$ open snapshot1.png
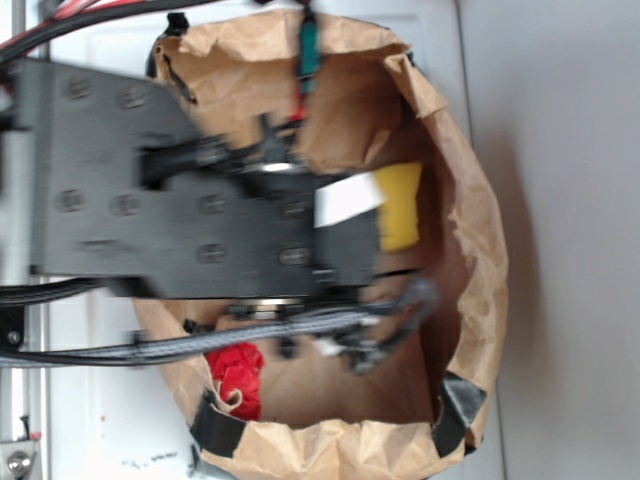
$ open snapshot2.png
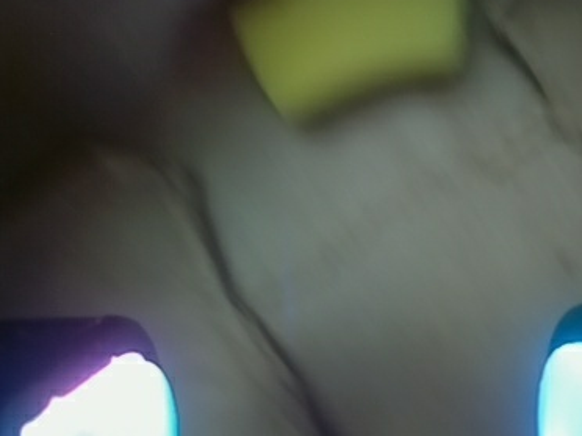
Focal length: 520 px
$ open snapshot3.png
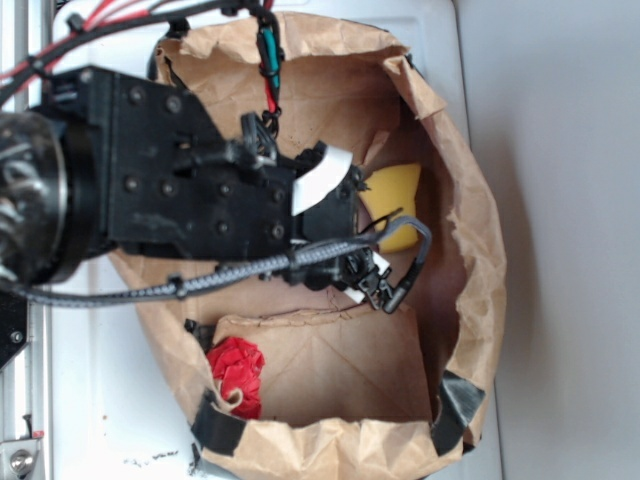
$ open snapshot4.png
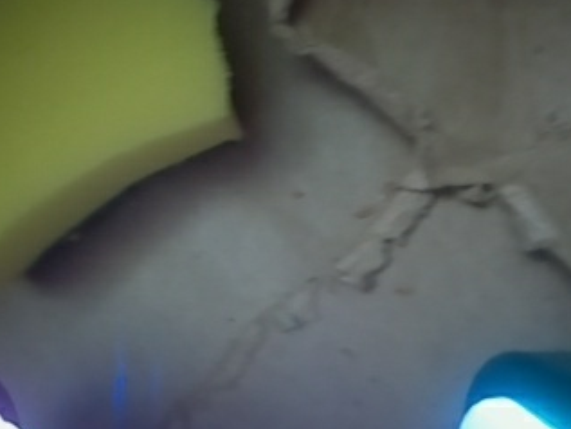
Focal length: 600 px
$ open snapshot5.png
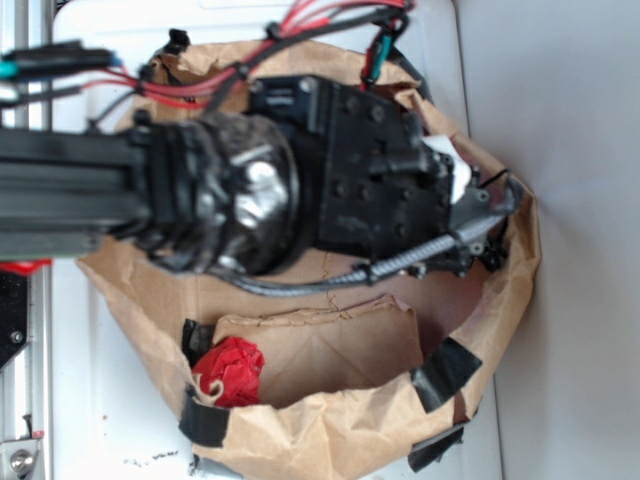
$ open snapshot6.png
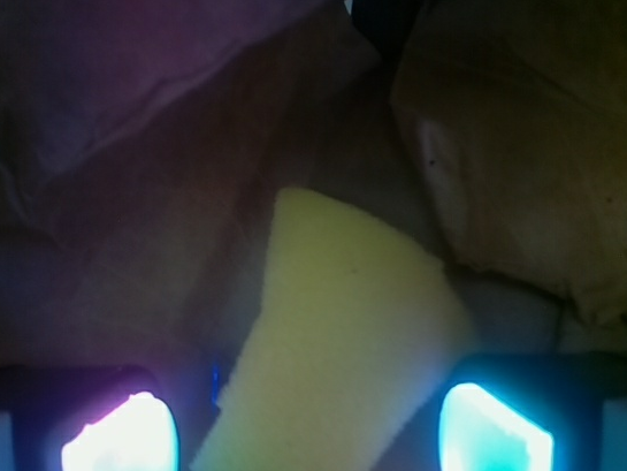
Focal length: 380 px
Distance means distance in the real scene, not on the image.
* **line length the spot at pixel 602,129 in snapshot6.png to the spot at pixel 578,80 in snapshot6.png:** 0.015 metres
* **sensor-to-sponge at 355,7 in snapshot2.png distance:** 0.120 metres
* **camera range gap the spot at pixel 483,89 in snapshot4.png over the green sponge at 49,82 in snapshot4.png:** 0.031 metres
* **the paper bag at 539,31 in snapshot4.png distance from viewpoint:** 0.113 metres
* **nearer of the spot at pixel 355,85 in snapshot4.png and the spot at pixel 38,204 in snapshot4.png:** the spot at pixel 38,204 in snapshot4.png
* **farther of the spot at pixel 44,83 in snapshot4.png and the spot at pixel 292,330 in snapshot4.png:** the spot at pixel 292,330 in snapshot4.png
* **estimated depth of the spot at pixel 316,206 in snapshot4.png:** 0.110 metres
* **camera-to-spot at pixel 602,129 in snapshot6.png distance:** 0.103 metres
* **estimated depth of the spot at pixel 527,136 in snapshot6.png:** 0.103 metres
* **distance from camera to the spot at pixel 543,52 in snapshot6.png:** 0.103 metres
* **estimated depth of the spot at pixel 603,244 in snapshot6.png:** 0.097 metres
